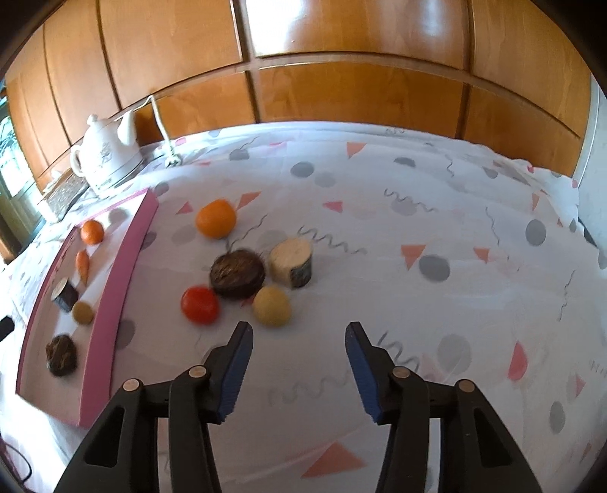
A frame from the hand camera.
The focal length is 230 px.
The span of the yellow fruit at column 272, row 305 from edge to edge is 2.6 centimetres.
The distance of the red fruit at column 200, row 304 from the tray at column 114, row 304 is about 9.7 centimetres.
